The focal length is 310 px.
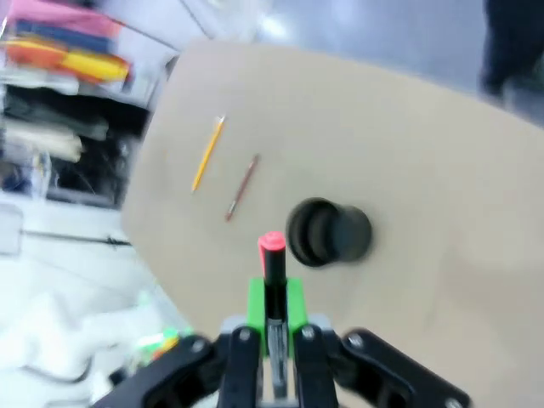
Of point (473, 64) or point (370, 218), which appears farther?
point (473, 64)

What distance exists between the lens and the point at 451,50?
115.1 cm

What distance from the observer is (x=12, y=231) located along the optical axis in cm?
79.6

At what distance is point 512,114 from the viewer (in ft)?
0.99

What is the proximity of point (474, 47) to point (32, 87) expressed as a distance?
2.22m

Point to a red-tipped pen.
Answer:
(270, 256)

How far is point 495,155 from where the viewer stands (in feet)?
1.04

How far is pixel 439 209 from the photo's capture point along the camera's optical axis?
365mm

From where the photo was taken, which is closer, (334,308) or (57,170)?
(334,308)

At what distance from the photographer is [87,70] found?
132.9 centimetres

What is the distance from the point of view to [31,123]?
4.309 feet

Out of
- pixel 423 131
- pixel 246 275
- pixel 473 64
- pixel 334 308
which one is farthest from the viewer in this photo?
pixel 473 64

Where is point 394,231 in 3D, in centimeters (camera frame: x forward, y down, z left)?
(40.1, 2.6, -16.9)

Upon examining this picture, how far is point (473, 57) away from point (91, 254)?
2.41 meters

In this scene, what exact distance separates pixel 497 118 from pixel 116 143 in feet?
10.35

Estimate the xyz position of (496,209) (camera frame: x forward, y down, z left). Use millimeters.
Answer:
(317, -4, -283)

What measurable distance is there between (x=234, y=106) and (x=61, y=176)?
3099mm

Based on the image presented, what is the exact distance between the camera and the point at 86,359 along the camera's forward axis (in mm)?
681
